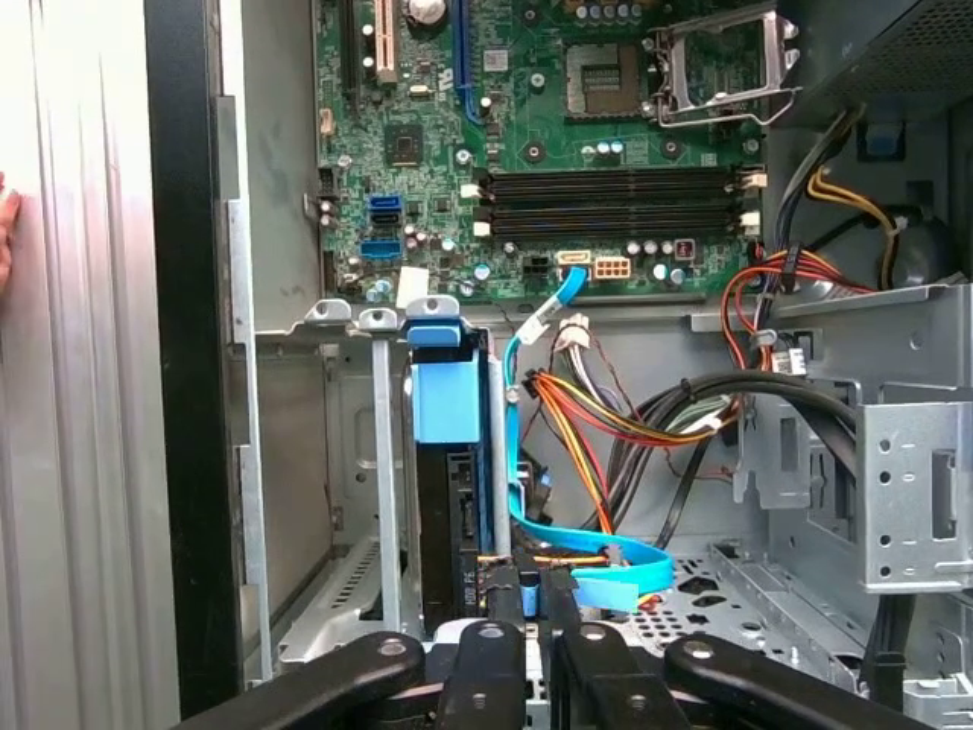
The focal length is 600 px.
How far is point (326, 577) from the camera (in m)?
0.29
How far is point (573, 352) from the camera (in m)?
0.33
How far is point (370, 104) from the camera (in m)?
0.33
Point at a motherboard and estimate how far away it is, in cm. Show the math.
Location: (502, 148)
Endpoints: (320, 152), (760, 152)
Size in pixels = 760 − 320 = 440 px
Physical size ≈ 24.3 cm
Distance from the camera = focal length × physical size ÷ size in pixels = 600 × 24.3 ÷ 440 = 33.1 cm
